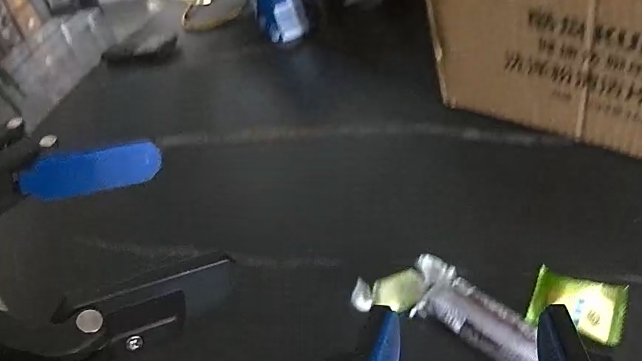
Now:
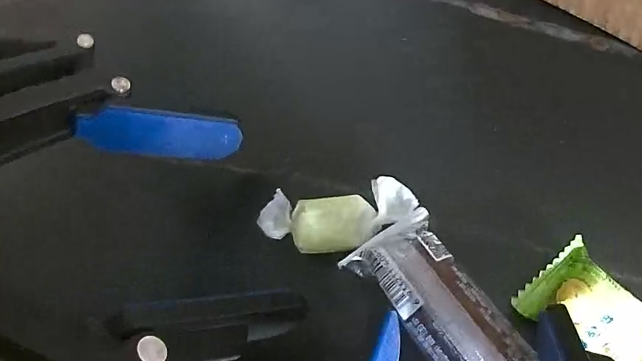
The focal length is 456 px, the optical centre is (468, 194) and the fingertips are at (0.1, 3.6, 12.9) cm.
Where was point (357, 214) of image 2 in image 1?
[413, 281]
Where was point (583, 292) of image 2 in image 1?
[564, 292]
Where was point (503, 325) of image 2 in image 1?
[516, 318]
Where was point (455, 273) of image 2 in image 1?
[479, 298]
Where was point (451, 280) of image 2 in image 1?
[478, 302]
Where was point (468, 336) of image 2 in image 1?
[496, 328]
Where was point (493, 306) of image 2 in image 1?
[508, 308]
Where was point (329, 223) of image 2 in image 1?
[399, 291]
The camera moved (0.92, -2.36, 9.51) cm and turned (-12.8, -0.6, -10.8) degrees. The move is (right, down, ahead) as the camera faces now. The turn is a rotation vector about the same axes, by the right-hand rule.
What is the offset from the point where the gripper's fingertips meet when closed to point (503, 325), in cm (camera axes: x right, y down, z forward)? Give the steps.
In image 1: (516, 318)
Lens distortion: small
With the camera's turn undone = (516, 318) rotated by (12.8, 0.6, 10.8) degrees = (505, 221)
Parallax in y = 221 - 325 = -104 px
Pixels from centre = 221 - 194 = 27 px
Depth = (focal length * move down - pixels from centre * move ahead) / parallax = (456 * (-2.36) - 27 * 9.51) / (-104) = (-1076.16 - 256.77) / (-104) = -1332.93 / (-104) = 12.8 cm
Right of the camera = (x - centre x) * depth / focal length = (503 - 468) * 12.8 / 456 = 1.0 cm
Down from the camera = (y - centre y) * depth / focal length = (325 - 194) * 12.8 / 456 = 3.7 cm
Offset = (right, down, depth) - fingertips = (1.0, 3.7, 12.8) - (0.1, 3.6, 12.9) = (0.9, 0.1, -0.1) cm
Would closing now pinch that exact spot? yes
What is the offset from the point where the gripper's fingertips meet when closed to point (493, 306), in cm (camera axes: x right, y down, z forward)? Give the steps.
In image 1: (508, 308)
Lens distortion: small
With the camera's turn undone = (508, 308) rotated by (12.8, 0.6, 10.8) degrees = (499, 210)
Parallax in y = 210 - 306 = -96 px
Pixels from centre = 210 - 194 = 16 px
Depth = (focal length * move down - pixels from centre * move ahead) / parallax = (456 * (-2.36) - 16 * 9.51) / (-96) = (-1076.16 - 152.16) / (-96) = -1228.32 / (-96) = 12.8 cm
Right of the camera = (x - centre x) * depth / focal length = (493 - 468) * 12.8 / 456 = 0.7 cm
Down from the camera = (y - centre y) * depth / focal length = (306 - 194) * 12.8 / 456 = 3.1 cm
Offset = (right, down, depth) - fingertips = (0.7, 3.1, 12.8) - (0.1, 3.6, 12.9) = (0.6, -0.5, -0.1) cm
Would closing now pinch that exact spot? yes
